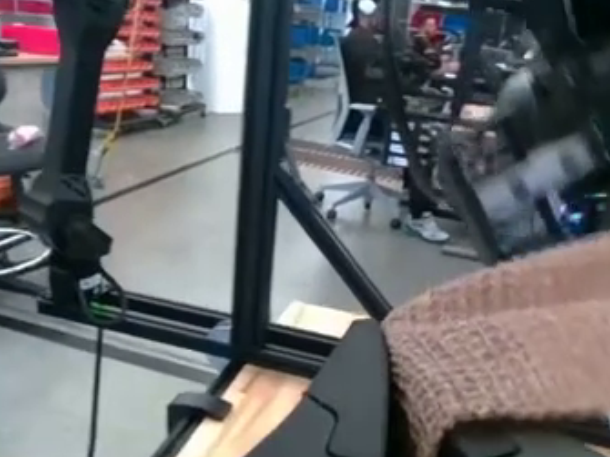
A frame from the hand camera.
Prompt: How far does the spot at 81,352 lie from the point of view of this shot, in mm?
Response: Depth: 1941 mm.

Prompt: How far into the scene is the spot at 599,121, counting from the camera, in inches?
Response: Looks like 8.2 in.

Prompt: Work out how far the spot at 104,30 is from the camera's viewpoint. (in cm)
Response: It's about 74.4 cm away.

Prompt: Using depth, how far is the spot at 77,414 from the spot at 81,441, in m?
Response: About 0.118 m apart.

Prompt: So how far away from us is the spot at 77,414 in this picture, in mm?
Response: 1645 mm or so.

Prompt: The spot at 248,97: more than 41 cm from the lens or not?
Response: Yep.

